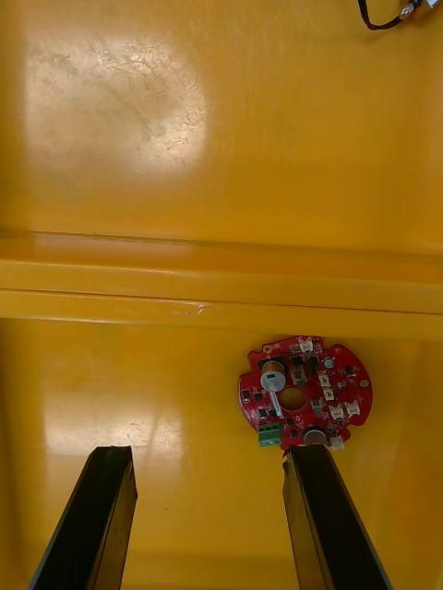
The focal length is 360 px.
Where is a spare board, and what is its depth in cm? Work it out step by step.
Pixel: (304, 394)
Opposite edges: (239, 393), (372, 393)
Size in pixels = 372 - 239 = 133 px
True size ≈ 9.1 cm
Depth = focal length · true size / size in pixels = 360 · 9.1 / 133 = 24.6 cm
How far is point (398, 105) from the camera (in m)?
0.21
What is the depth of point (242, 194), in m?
0.23
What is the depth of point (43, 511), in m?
0.30
